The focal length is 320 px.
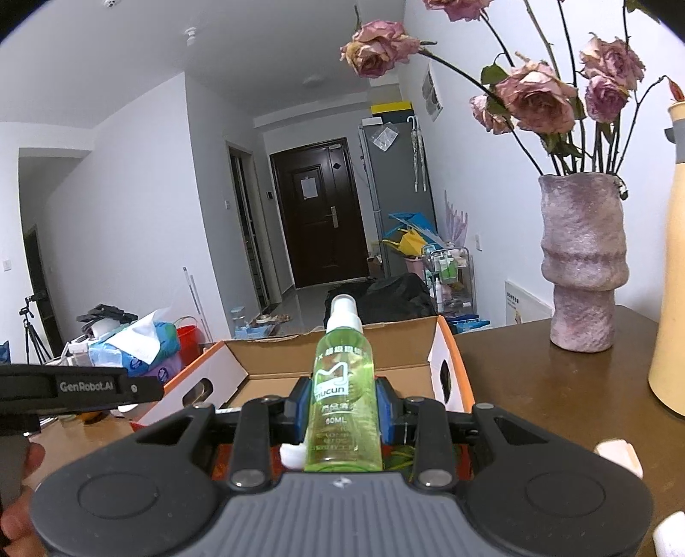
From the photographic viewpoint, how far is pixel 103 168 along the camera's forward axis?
2414 mm

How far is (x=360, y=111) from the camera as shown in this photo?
161.43 inches

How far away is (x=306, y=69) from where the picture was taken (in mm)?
2868

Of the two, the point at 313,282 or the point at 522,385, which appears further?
the point at 313,282

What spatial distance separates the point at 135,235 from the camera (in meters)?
2.59

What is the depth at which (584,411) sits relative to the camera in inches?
10.03

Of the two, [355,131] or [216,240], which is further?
[355,131]

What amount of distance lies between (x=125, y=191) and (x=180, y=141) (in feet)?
2.59

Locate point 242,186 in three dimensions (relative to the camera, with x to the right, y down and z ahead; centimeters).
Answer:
(-127.2, -152.9, 365.5)

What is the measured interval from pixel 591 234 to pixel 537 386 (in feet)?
0.66

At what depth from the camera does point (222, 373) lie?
17.46 inches

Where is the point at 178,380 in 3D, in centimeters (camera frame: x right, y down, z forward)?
(-21.1, 9.1, 36.2)

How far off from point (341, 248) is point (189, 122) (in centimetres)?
294.0

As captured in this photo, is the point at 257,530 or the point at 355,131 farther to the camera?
the point at 355,131

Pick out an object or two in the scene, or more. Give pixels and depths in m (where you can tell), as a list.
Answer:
- green spray bottle (345, 398): 0.124 m
- flower vase (584, 262): 0.317 m
- yellow flask (672, 278)

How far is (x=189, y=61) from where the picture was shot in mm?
1987

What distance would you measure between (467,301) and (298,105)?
3849 mm

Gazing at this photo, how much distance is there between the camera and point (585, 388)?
0.29 meters
